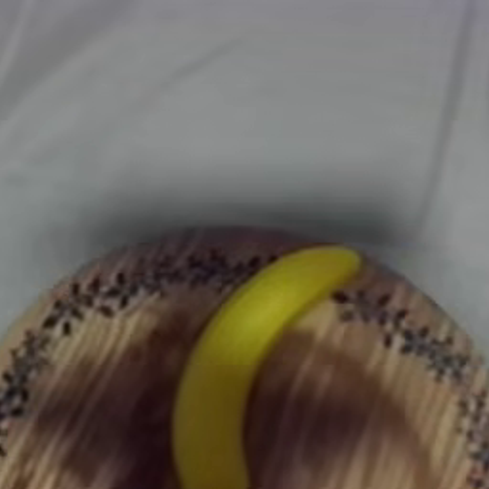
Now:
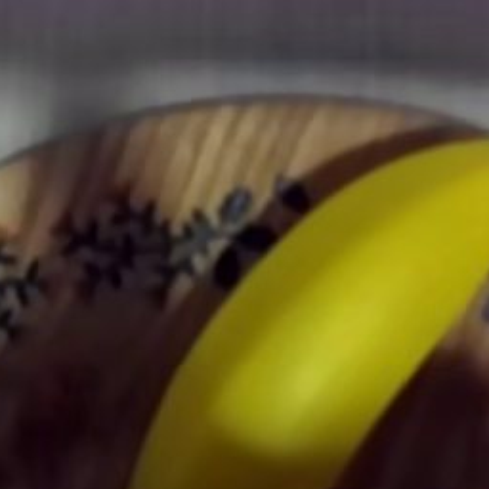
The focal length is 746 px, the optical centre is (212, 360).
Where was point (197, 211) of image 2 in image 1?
[240, 261]
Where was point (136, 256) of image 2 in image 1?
[215, 274]
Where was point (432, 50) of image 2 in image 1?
[340, 222]
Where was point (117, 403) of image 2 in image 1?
[194, 330]
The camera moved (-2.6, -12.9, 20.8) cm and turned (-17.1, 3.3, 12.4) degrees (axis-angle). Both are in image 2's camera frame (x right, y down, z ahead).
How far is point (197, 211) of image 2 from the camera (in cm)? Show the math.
In image 1: (240, 261)
Lens distortion: small
Corrected for the turn = (240, 261) rotated by (17.1, -3.3, -12.4) degrees = (148, 20)
Disparity in y = 20 − 211 = -191 px
Pixels from centre = 20 − 360 = -340 px
Depth = (focal length × move down − pixels from centre × move ahead) / disparity = (746 × (-12.9) − (-340) × 20.8) / (-191) = (-9623.4 − (-7072)) / (-191) = -2551.4 / (-191) = 13.4 cm
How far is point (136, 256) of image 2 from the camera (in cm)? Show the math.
In image 1: (215, 274)
Lens distortion: small
Corrected for the turn = (215, 274) rotated by (17.1, -3.3, -12.4) degrees = (125, 41)
Disparity in y = 41 − 256 = -215 px
Pixels from centre = 41 − 360 = -319 px
Depth = (focal length × move down − pixels from centre × move ahead) / disparity = (746 × (-12.9) − (-319) × 20.8) / (-215) = (-9623.4 − (-6635.2)) / (-215) = -2988.2 / (-215) = 13.9 cm
